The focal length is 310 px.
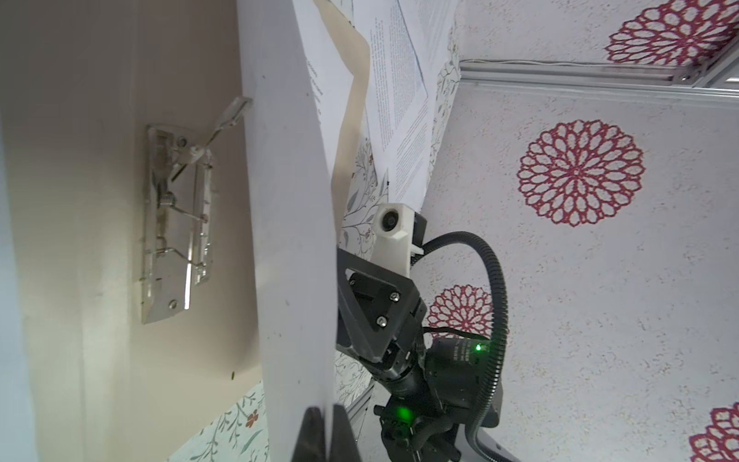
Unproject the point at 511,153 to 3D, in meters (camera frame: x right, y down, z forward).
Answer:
(0.315, -0.164, 0.761)

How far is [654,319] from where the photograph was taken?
0.651 metres

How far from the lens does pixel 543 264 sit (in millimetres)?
718

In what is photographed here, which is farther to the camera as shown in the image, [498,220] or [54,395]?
[498,220]

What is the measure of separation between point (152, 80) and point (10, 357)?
4.91 inches

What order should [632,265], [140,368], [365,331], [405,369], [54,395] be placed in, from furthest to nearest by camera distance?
[632,265] > [405,369] > [365,331] > [140,368] > [54,395]

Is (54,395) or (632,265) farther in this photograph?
(632,265)

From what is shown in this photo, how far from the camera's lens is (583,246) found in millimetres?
700

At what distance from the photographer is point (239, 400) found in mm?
261

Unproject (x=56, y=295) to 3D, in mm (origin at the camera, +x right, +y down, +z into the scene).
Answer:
(-134, 26, 114)

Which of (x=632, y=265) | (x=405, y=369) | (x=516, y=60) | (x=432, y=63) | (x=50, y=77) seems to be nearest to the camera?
(x=50, y=77)

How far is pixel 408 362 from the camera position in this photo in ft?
0.887

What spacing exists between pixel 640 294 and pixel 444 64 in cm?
55.2

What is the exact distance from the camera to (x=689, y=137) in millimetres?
668

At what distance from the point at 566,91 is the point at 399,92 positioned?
19.57 inches

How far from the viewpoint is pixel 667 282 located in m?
0.652

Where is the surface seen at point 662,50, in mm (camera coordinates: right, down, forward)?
(504, -292, 632)

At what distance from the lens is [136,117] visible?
0.425 ft

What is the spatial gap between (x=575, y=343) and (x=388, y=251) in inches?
23.20

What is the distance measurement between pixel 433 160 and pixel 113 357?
2.193ft

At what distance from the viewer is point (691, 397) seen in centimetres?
62.3

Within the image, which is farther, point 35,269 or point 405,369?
point 405,369

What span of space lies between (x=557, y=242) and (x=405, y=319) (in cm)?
59.9
